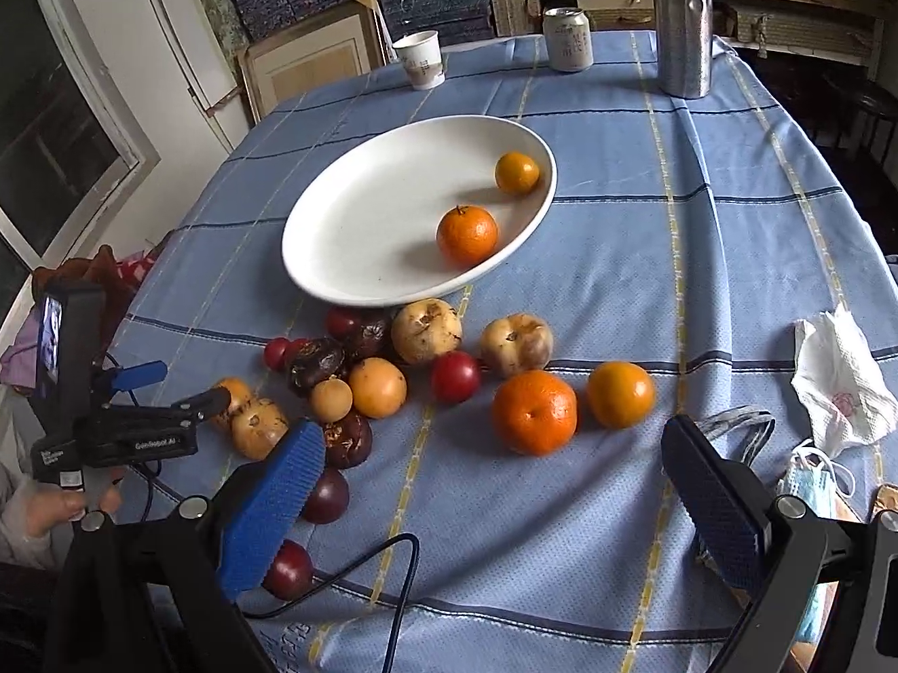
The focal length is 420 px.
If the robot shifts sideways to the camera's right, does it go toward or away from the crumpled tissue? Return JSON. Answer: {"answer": "toward"}
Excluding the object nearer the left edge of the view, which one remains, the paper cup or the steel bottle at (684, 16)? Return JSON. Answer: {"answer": "the steel bottle"}
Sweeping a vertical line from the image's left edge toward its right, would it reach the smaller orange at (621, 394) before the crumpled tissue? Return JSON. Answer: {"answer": "yes"}
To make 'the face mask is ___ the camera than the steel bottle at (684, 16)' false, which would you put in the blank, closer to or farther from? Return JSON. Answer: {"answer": "farther from"}
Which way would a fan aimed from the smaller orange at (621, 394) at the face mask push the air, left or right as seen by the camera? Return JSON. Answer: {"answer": "right"}
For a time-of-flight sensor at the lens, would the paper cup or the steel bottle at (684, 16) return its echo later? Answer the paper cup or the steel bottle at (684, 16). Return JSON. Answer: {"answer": "the paper cup"}
